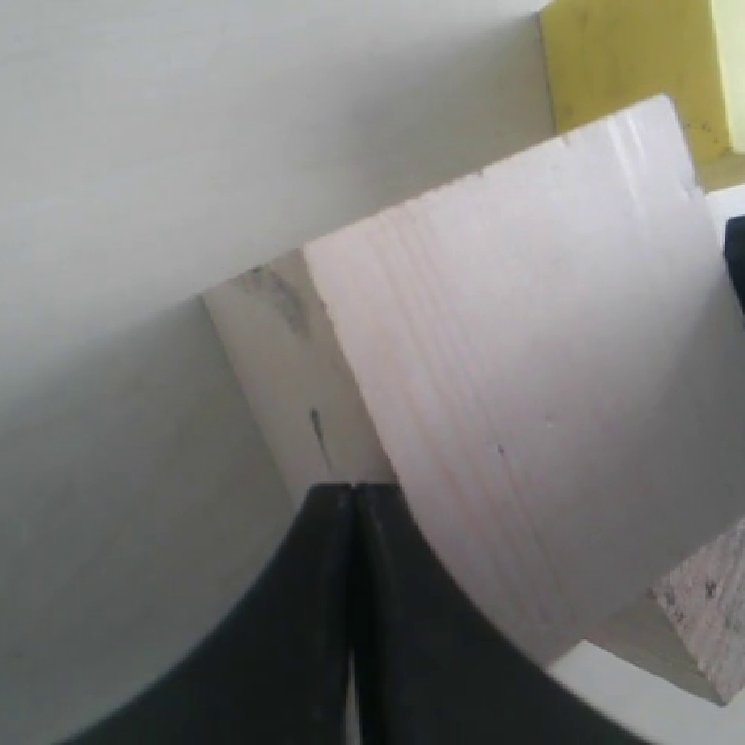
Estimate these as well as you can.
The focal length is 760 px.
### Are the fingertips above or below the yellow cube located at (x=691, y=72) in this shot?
below

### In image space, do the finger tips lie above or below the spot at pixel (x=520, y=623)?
above

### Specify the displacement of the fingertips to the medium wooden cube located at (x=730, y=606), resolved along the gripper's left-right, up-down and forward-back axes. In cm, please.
right 8.8 centimeters; down 5.2 centimeters; forward 4.8 centimeters

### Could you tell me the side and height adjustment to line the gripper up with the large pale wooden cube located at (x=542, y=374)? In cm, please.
right 3.1 centimeters; up 2.0 centimeters

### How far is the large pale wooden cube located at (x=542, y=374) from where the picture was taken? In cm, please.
13.0 centimeters

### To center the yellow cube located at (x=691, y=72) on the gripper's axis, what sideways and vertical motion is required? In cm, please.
right 7.9 centimeters; up 6.7 centimeters

